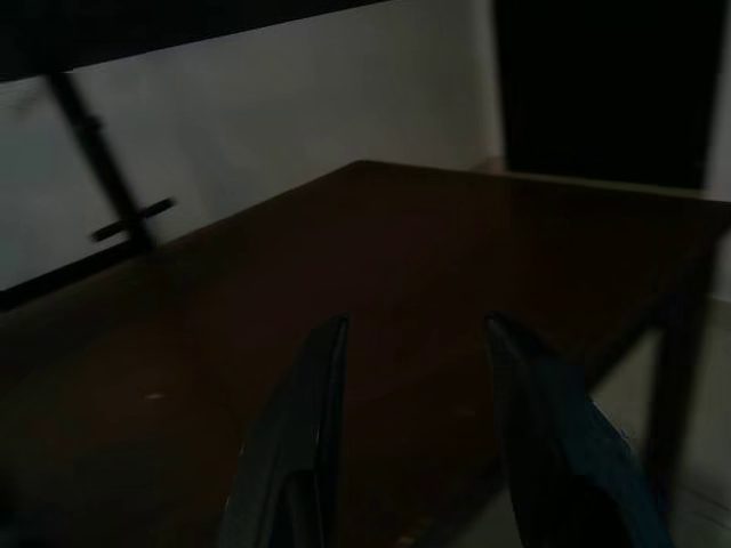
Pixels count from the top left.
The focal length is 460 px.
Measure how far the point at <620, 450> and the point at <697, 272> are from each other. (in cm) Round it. 41 cm.
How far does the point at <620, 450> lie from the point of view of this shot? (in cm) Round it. 7 cm.
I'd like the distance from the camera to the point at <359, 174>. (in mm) 847 mm.
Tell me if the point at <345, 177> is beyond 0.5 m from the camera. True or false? True.
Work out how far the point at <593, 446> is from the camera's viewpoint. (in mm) 69 mm.
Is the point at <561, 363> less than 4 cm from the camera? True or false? False.
